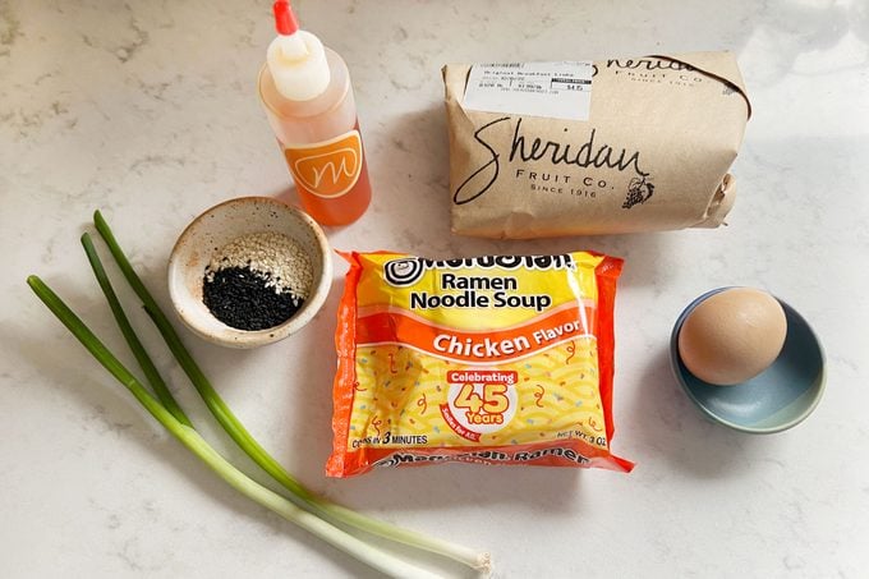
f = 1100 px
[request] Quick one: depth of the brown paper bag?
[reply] 0.555 meters
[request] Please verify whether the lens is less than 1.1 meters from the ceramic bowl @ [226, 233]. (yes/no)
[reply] Yes
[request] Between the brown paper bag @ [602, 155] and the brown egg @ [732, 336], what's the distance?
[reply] 0.111 meters
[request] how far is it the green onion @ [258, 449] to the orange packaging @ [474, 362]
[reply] 0.120 meters
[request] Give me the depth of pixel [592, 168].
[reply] 0.556 meters
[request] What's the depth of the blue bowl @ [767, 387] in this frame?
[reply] 0.566 meters
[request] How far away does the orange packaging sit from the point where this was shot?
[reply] 0.541 meters
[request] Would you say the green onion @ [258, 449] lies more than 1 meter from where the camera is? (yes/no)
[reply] No
